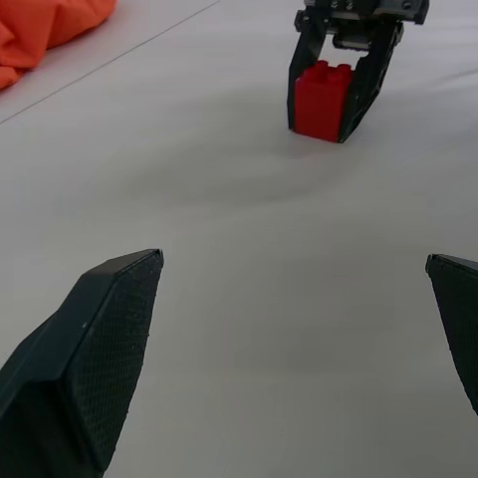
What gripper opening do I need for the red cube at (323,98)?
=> About 3.3 centimeters, judging by the image.
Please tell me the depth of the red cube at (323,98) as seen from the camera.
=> Roughly 25.5 centimeters.
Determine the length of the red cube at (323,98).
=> It's about 4.9 centimeters long.
